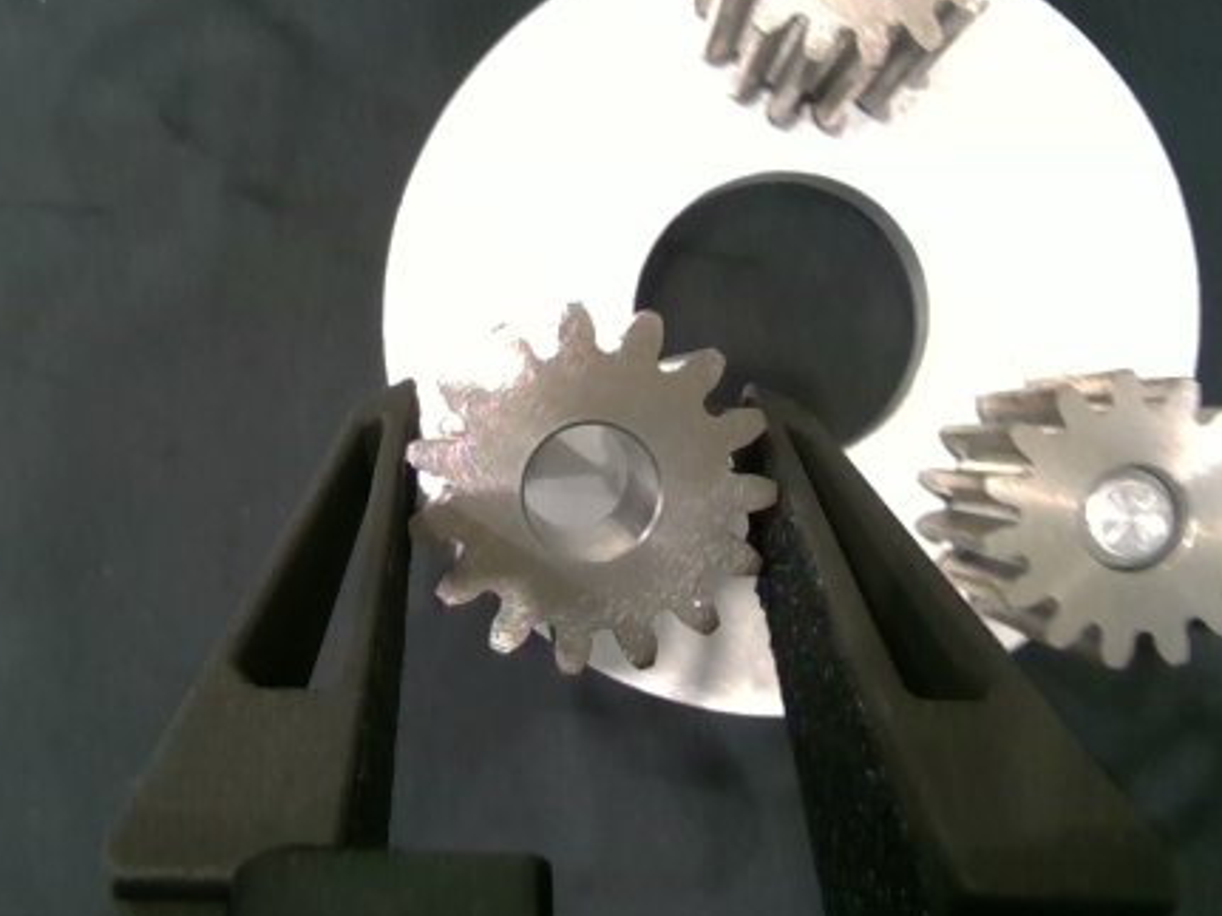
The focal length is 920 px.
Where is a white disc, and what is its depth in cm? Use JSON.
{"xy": [1013, 180], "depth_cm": 15.6}
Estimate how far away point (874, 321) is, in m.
0.164
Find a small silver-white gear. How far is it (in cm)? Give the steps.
Location: (585, 528)
Opposite edges: (438, 595), (731, 411)
Span in the image = √((731 − 438)² + (595 − 411)²) = 346 px
True span ≈ 3.9 cm
Depth = focal length × true span ÷ span in the image = 920 × 3.9 ÷ 346 = 10.4 cm
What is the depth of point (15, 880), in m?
0.183
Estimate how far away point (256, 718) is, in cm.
7.3
